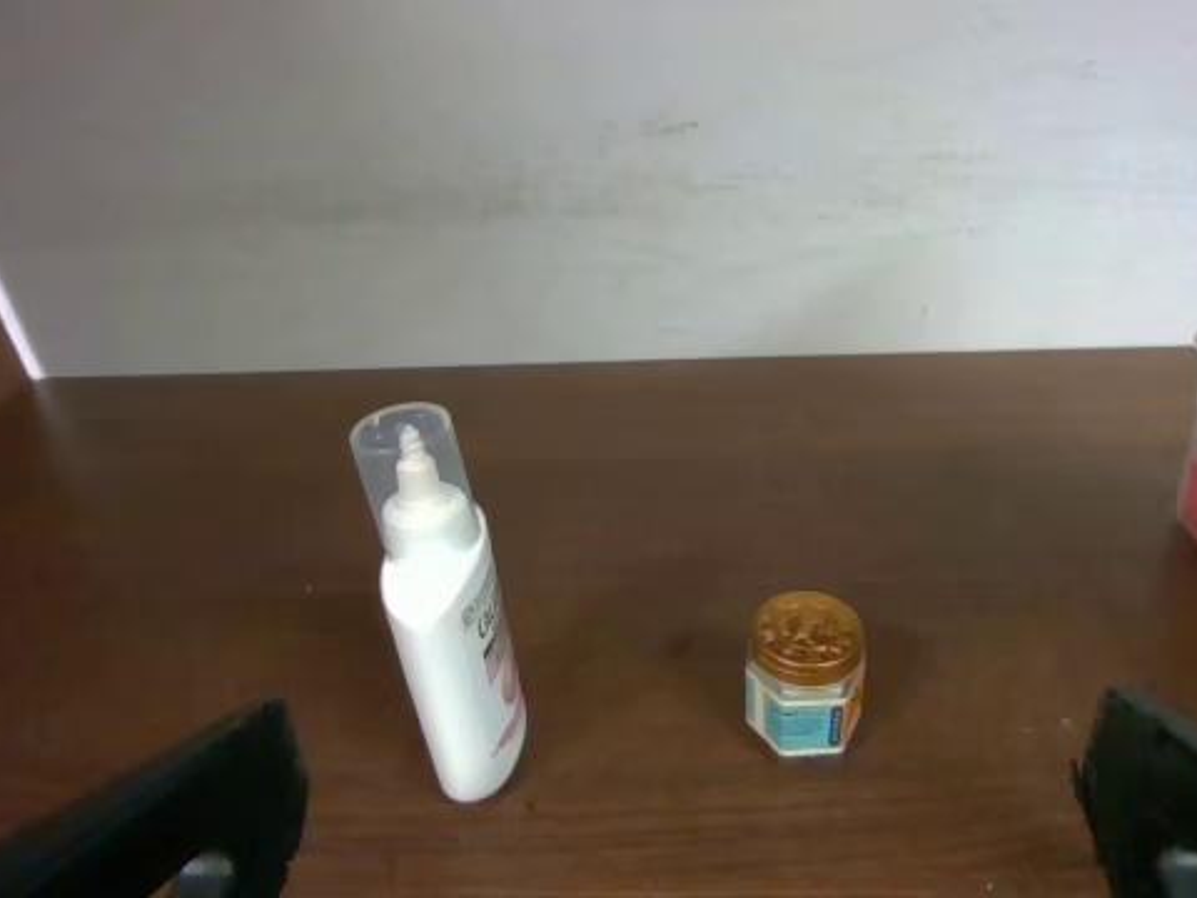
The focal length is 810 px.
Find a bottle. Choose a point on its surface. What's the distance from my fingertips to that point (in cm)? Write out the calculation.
Where the fingertips would meet: pixel (694, 737), depth ≈ 9.5 cm
Bottle: pixel (440, 584), depth ≈ 24.0 cm
Forward = object depth - fingertip depth = 24.0 - 9.5 = 14.5 cm
Right of the fingertips ≈ -7.7 cm
Down from the fingertips ≈ 0.6 cm
Total distance = sqrt(forward^2 + right^2 + down^2) = sqrt(14.5^2 + (-7.7)^2 + 0.6^2) = 16.4 cm
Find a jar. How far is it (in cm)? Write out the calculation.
Pixel: (806, 647)
Edges: (805, 592), (805, 754)
Apparent span = 754 - 592 = 162 px
Physical span ≈ 5.9 cm
Depth = focal length * physical span / apparent span = 810 * 5.9 / 162 = 29.5 cm
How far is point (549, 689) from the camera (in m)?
0.336
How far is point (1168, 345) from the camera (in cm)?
61.8
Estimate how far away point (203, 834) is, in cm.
7.7
